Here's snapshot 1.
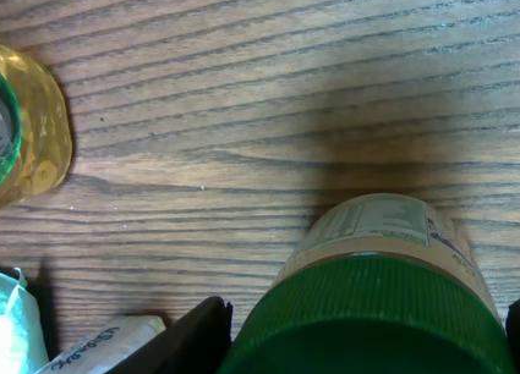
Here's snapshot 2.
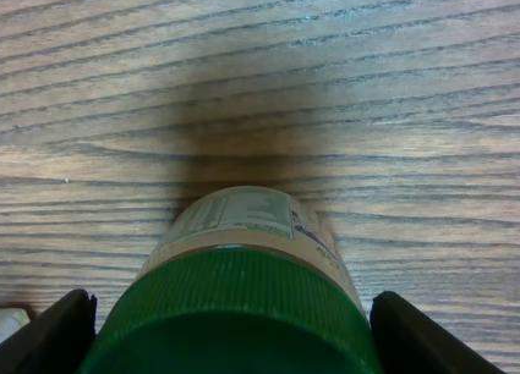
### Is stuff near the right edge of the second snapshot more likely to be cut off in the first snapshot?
yes

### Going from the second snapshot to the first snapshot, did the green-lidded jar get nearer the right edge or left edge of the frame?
right edge

